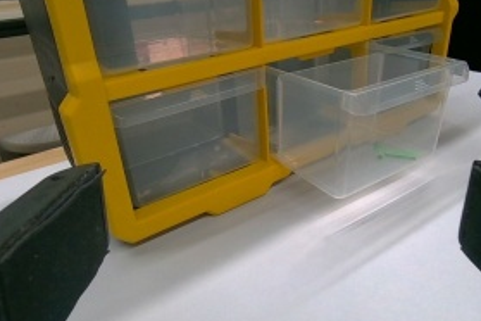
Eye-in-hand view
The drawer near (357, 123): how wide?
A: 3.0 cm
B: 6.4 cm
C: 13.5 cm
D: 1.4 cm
C
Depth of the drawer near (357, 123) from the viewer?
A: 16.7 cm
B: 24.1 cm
B
